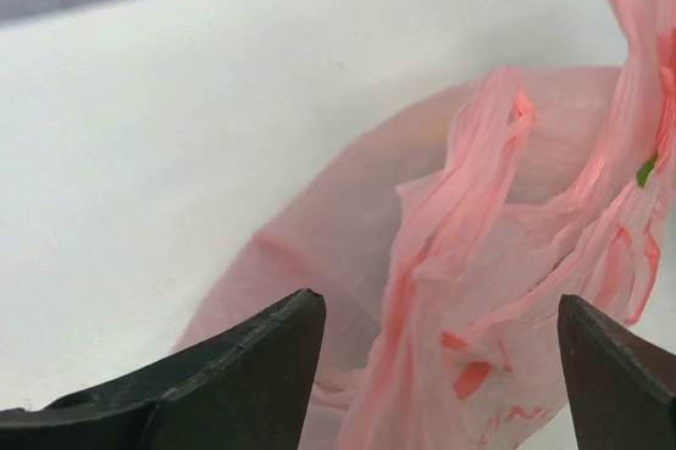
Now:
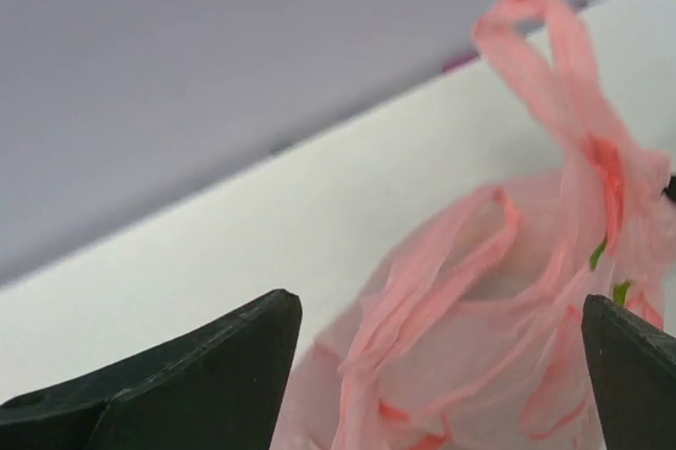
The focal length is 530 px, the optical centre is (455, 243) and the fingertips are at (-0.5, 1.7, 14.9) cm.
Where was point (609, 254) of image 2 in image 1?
[657, 173]
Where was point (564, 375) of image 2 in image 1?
[613, 297]
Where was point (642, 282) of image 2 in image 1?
[654, 208]
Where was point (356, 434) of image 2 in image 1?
[422, 359]
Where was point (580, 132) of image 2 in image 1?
[662, 27]
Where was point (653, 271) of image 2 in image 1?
[668, 197]
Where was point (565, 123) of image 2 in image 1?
[645, 14]
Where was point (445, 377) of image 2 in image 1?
[492, 292]
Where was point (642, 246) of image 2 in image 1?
[671, 169]
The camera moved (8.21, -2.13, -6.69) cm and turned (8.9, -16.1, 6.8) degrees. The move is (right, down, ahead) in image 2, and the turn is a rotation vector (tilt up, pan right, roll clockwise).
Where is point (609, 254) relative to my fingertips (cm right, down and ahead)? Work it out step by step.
In image 1: (657, 173)
Lens distortion: small
Without the rotation = (657, 173) rotated by (-8.9, 16.1, -6.8) degrees = (842, 215)
Shift in x = 842 − 609 = 233 px
Pixels from centre = 842 − 455 = 387 px
Depth = (focal length × move right − pixels from centre × move ahead) / shift = (530 × 8.21 − 387 × (-6.69)) / 233 = (4351.3 − (-2589.03)) / 233 = 6940.33 / 233 = 29.8 cm
Right of the camera = (x − centre x) × depth / focal length = (609 − 455) × 29.8 / 530 = 8.7 cm
Down from the camera = (y − centre y) × depth / focal length = (254 − 243) × 29.8 / 530 = 0.6 cm
From the fingertips = (right, down, depth) − fingertips = (8.7, 0.6, 29.8) − (-0.5, 1.7, 14.9) = (9.2, -1.1, 14.9) cm
Is that point where the fingertips would close? no
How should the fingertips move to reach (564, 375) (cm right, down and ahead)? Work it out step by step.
In image 1: (613, 297)
Lens distortion: small
Without the rotation = (613, 297) rotated by (-8.9, 16.1, -6.8) degrees = (815, 364)
Shift in x = 815 − 564 = 251 px
Pixels from centre = 815 − 455 = 360 px
Depth = (focal length × move right − pixels from centre × move ahead) / shift = (530 × 8.21 − 360 × (-6.69)) / 251 = (4351.3 − (-2408.4)) / 251 = 6759.7 / 251 = 26.9 cm
Right of the camera = (x − centre x) × depth / focal length = (564 − 455) × 26.9 / 530 = 5.5 cm
Down from the camera = (y − centre y) × depth / focal length = (375 − 243) × 26.9 / 530 = 6.7 cm
From the fingertips = (right, down, depth) − fingertips = (5.5, 6.7, 26.9) − (-0.5, 1.7, 14.9) = (6.0, 5.0, 12.0) cm
Is that point where the fingertips would close? no
